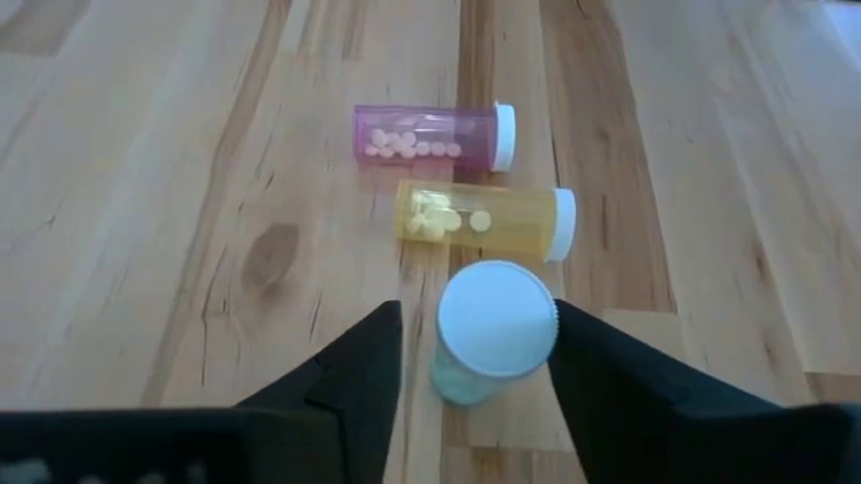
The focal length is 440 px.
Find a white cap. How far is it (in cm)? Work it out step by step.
Position in the image: (498, 317)
Edges: (437, 319), (557, 319)
Apparent size = 557 - 437 = 120 px
Actual size: about 2.6 cm
Distance from the camera = focal length * actual size / apparent size = 440 * 2.6 / 120 = 9.5 cm
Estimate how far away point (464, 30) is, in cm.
22.5
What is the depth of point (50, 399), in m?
0.131
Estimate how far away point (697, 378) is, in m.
0.066
